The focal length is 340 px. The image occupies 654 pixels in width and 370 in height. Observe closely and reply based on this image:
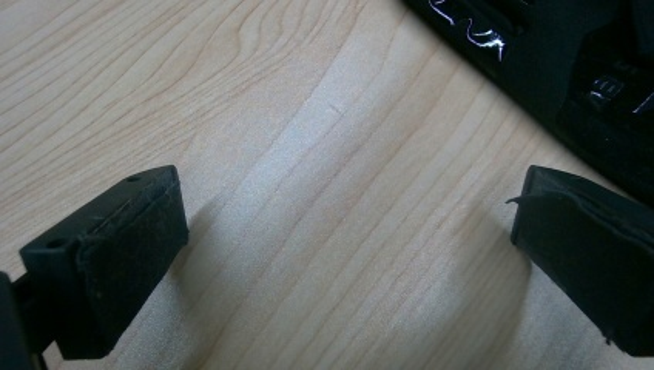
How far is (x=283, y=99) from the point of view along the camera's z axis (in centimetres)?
11.3

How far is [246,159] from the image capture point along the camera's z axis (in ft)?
0.343

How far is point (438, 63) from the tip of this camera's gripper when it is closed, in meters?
0.055

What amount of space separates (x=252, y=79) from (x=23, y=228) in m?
0.082

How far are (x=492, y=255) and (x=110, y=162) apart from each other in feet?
0.387

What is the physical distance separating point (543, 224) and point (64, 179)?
0.133 metres

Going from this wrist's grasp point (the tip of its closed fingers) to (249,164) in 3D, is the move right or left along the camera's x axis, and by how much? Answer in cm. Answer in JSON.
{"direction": "left", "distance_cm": 3.4}

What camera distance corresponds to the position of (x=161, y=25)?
126 mm

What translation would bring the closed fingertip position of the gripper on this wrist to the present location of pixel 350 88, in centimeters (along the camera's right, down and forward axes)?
(-0.2, -3.5, 0.4)

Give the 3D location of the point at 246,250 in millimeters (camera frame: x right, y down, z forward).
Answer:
(-23, 18, 94)

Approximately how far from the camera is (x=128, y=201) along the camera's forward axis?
64 mm

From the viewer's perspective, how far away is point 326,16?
0.420ft

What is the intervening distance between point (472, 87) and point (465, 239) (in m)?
0.055

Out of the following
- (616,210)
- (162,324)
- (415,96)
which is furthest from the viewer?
(415,96)

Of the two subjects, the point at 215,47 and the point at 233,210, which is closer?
the point at 233,210

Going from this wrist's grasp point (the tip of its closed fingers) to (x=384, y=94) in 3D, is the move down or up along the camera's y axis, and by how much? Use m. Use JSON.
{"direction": "up", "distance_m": 0.033}

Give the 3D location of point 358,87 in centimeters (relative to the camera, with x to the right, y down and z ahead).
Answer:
(1.1, -3.4, 11.5)

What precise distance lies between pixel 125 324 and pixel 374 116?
8.7 centimetres

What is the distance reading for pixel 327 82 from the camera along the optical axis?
0.381 feet

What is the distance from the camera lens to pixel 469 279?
9.1 cm

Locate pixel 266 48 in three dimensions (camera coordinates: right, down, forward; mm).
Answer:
(-22, -50, 122)

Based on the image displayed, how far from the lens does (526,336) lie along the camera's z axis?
86mm

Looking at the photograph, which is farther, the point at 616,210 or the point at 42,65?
the point at 42,65

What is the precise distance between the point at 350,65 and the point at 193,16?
0.064m

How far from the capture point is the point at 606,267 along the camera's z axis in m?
0.062

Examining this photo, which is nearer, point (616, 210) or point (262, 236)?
point (616, 210)

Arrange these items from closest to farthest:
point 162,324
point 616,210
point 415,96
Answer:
point 616,210 < point 162,324 < point 415,96
